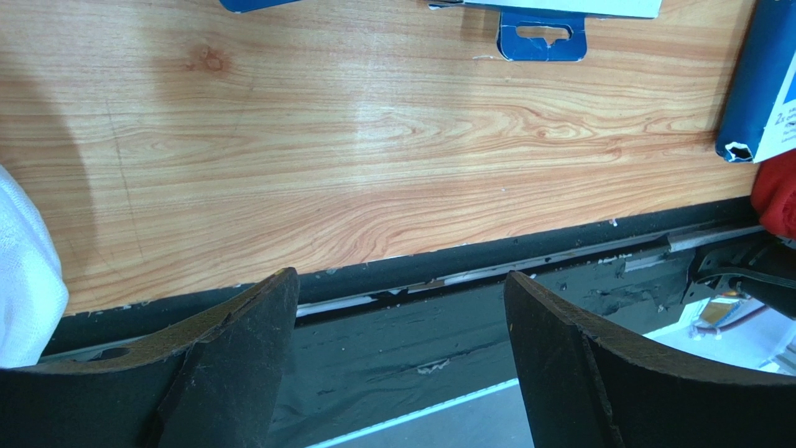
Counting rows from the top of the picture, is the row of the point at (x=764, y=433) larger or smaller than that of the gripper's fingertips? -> larger
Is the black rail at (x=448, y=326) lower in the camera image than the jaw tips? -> yes
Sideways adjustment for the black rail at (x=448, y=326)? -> 34 millimetres right
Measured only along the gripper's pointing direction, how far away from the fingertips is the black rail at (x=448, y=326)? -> ~57 millimetres
